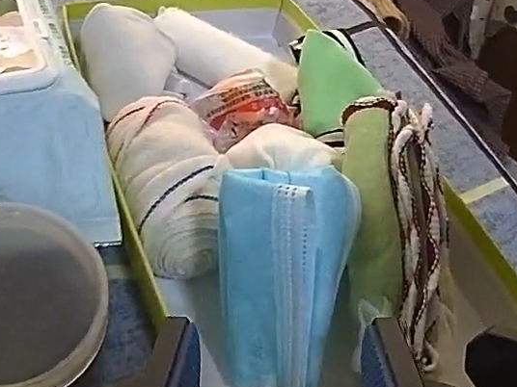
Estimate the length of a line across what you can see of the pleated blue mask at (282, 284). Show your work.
True span ≈ 4.2 cm
Edge pixels: (219, 284), (340, 284)
Span in pixels = 340 - 219 = 121 px
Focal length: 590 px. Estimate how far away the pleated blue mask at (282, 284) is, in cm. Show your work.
Depth = focal length · true span / span in pixels = 590 · 4.2 / 121 = 20.5 cm
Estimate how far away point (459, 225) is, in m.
0.280
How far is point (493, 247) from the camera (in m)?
0.263
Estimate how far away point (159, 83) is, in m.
0.275
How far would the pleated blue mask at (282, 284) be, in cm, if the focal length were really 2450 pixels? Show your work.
Depth = focal length · true span / span in pixels = 2450 · 4.2 / 121 = 85.0 cm
